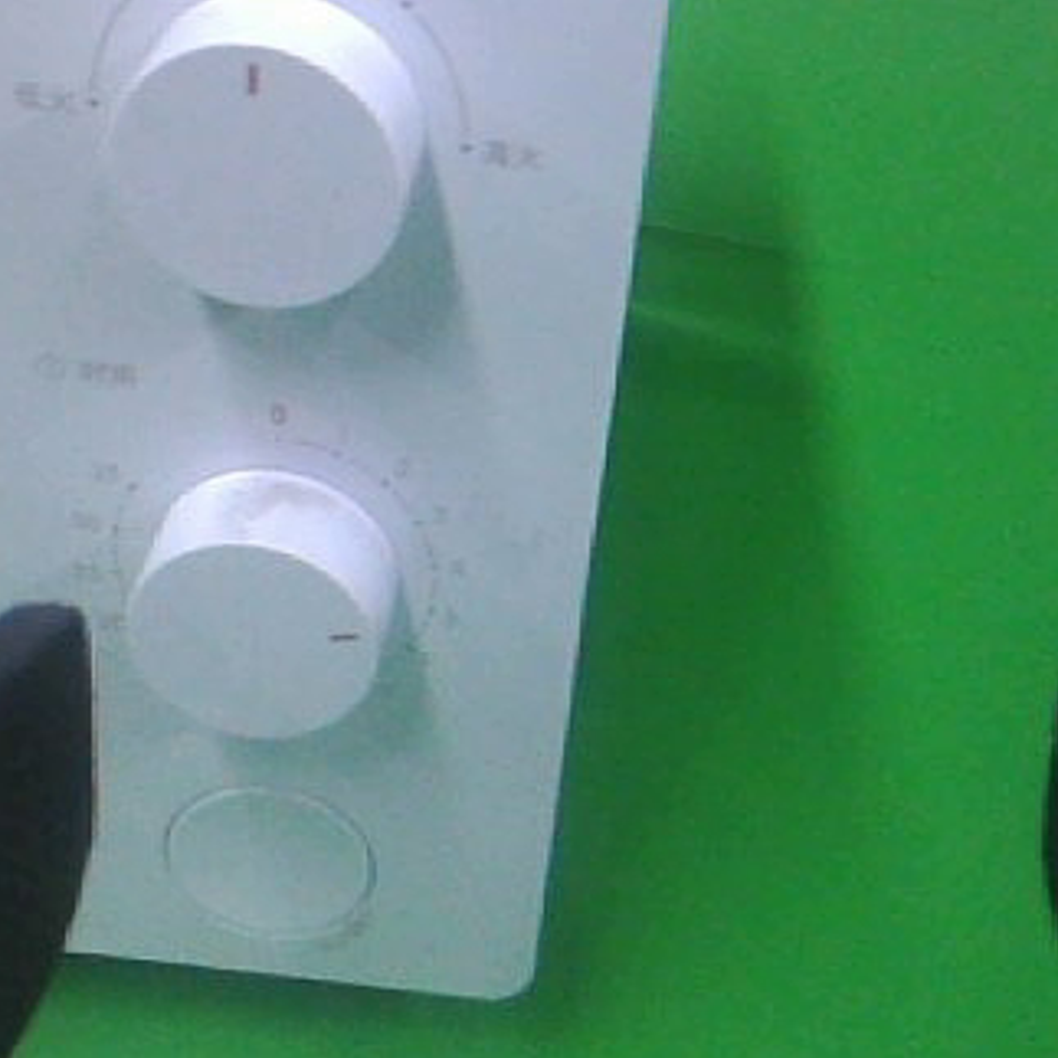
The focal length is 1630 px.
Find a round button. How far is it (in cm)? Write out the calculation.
Location: (266, 132)
Edge pixels: (184, 281), (354, 16)
Size in the image = sqrt((354 - 184)^2 + (281 - 16)^2) = 315 px
Real size ≈ 3.9 cm
Distance from the camera = focal length * real size / size in the image = 1630 * 3.9 / 315 = 20.2 cm
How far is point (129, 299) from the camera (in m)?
0.23
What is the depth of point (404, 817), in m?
0.27
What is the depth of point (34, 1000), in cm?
10.5
